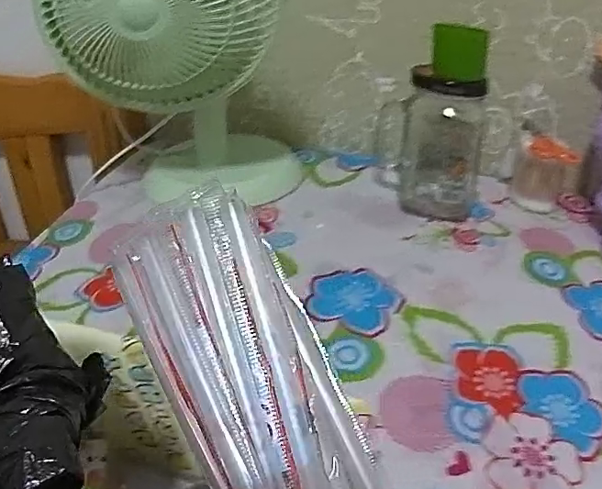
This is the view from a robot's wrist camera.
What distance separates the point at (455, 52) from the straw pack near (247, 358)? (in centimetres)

41.8 centimetres.

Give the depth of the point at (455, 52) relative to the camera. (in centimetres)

47.0 centimetres.

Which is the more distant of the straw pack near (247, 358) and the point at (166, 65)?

The point at (166, 65).

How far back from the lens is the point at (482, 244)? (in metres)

0.508 metres.

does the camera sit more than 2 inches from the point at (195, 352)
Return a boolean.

True

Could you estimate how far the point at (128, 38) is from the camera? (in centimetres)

42.8 centimetres.

